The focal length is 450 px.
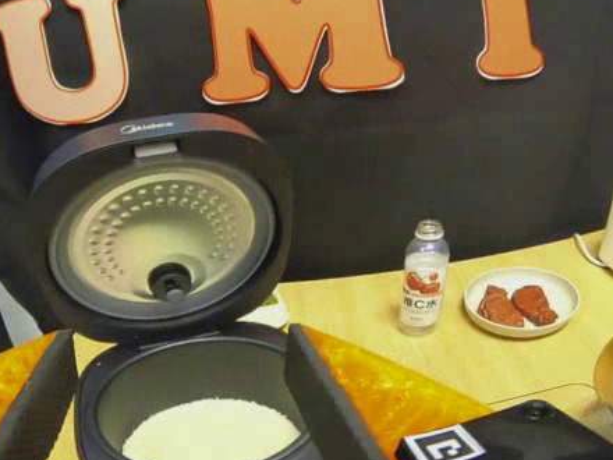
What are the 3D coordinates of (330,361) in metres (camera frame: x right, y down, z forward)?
(0.010, 0.046, 0.133)

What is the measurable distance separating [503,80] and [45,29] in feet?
2.94

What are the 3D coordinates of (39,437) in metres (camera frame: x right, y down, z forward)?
(-0.065, 0.069, 0.095)

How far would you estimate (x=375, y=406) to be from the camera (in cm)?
10.8

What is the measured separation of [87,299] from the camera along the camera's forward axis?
15.16 inches

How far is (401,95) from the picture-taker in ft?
2.47

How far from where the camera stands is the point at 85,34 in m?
0.68

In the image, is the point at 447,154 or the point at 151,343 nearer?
the point at 151,343

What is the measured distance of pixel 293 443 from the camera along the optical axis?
0.32 metres

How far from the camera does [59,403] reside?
0.379ft

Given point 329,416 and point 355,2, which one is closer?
point 329,416

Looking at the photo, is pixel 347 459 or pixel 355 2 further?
pixel 355 2

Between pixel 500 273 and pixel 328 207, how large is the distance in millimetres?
373

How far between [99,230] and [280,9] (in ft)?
1.81

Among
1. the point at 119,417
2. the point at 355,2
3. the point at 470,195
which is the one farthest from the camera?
the point at 470,195

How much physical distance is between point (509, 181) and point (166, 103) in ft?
2.28

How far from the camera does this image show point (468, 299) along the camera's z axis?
2.414 ft

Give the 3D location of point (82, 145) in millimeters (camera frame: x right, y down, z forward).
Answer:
(-161, -67, 288)

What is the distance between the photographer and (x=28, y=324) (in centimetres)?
106.0

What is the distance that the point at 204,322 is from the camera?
0.46m

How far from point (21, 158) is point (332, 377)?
3.224 ft

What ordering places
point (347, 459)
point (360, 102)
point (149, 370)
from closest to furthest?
1. point (347, 459)
2. point (149, 370)
3. point (360, 102)

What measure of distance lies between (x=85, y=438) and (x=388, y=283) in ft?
2.12
